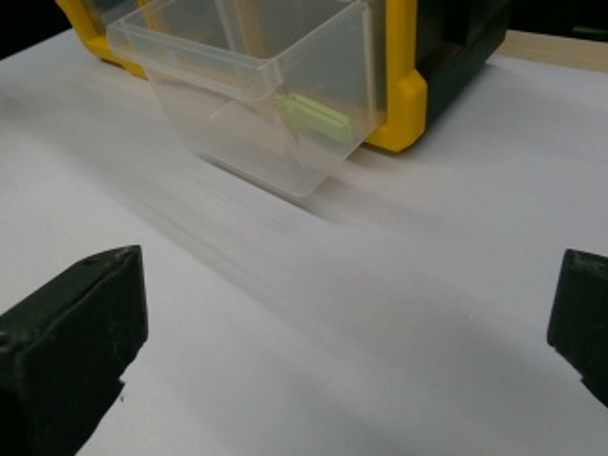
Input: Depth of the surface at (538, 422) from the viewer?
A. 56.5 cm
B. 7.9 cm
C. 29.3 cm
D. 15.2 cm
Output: D. 15.2 cm
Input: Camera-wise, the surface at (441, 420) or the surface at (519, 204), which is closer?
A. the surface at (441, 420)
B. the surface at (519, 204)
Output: A. the surface at (441, 420)
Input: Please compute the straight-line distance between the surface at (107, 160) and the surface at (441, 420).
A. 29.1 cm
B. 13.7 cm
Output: A. 29.1 cm
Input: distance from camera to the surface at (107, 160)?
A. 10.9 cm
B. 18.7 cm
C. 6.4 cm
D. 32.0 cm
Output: D. 32.0 cm
